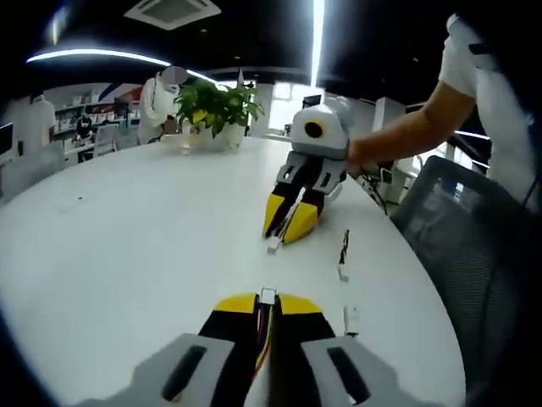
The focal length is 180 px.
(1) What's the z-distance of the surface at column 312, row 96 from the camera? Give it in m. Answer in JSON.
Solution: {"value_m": 2.569}
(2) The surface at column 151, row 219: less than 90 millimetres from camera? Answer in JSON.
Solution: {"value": false}
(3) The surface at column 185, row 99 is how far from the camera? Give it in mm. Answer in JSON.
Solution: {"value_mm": 557}
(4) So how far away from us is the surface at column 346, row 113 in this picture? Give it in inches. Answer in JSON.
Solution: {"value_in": 7.5}
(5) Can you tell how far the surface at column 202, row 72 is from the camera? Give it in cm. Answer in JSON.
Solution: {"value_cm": 418.4}
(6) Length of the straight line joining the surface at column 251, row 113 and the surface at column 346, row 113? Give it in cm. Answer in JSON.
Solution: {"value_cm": 60.7}
